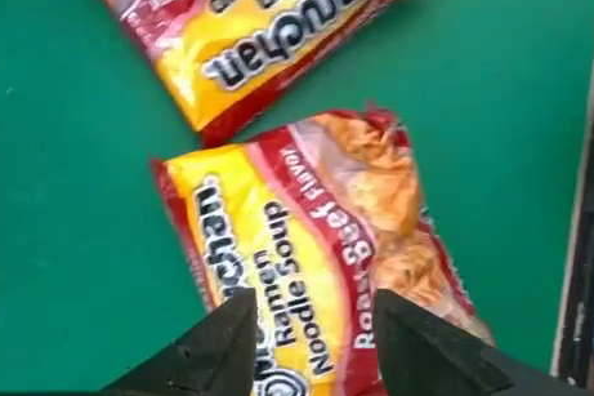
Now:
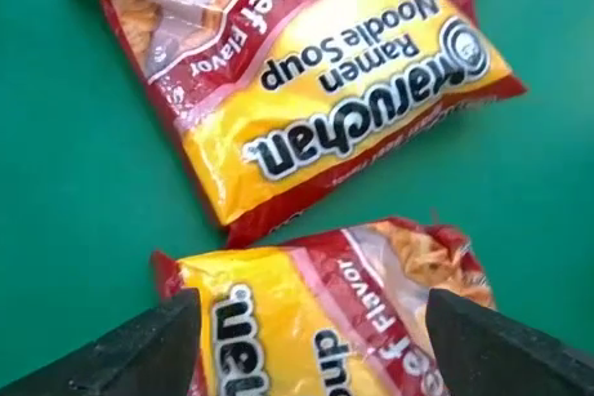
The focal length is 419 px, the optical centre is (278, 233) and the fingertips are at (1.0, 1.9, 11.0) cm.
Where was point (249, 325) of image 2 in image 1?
[218, 203]
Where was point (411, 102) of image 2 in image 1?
[339, 7]
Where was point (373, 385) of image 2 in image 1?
[306, 235]
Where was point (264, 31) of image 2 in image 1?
out of view
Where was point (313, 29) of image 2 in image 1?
out of view
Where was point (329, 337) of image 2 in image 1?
[274, 206]
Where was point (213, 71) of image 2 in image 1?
[169, 3]
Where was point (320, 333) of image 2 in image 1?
[267, 204]
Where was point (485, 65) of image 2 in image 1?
out of view
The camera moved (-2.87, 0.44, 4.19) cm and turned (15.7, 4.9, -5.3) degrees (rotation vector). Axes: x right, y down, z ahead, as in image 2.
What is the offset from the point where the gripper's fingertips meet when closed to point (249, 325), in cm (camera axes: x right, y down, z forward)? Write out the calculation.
Match in image 1: (218, 203)
Lens distortion: small
Without the rotation = (218, 203) rotated by (-15.7, -4.9, 5.3) degrees = (177, 312)
Parallax in x = 177 - 249 = -72 px
Pixels from centre = 177 - 278 = -101 px
Depth = (focal length · move right - pixels from centre · move ahead) / parallax = (419 · (-2.87) - (-101) · 4.19) / (-72) = (-1202.53 - (-423.19)) / (-72) = -779.34 / (-72) = 10.8 cm
Right of the camera = (x - centre x) · depth / focal length = (249 - 278) · 10.8 / 419 = -0.7 cm
Down from the camera = (y - centre y) · depth / focal length = (325 - 233) · 10.8 / 419 = 2.4 cm
From the fingertips = (right, down, depth) - fingertips = (-0.7, 2.4, 10.8) - (1.0, 1.9, 11.0) = (-1.7, 0.5, -0.2) cm
Is that point where the fingertips would close? yes
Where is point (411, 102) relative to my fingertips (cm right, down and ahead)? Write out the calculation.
Match in image 1: (339, 7)
Lens distortion: small
Without the rotation = (339, 7) rotated by (-15.7, -4.9, 5.3) degrees = (312, 144)
Parallax in x = 312 - 411 = -99 px
Pixels from centre = 312 - 278 = 34 px
Depth = (focal length · move right - pixels from centre · move ahead) / parallax = (419 · (-2.87) - 34 · 4.19) / (-99) = (-1202.53 - 142.46) / (-99) = -1344.99 / (-99) = 13.6 cm
Right of the camera = (x - centre x) · depth / focal length = (411 - 278) · 13.6 / 419 = 4.3 cm
Down from the camera = (y - centre y) · depth / focal length = (102 - 233) · 13.6 / 419 = -4.3 cm
From the fingertips = (right, down, depth) - fingertips = (4.3, -4.3, 13.6) - (1.0, 1.9, 11.0) = (3.3, -6.2, 2.6) cm
Is that point where the fingertips would close? no
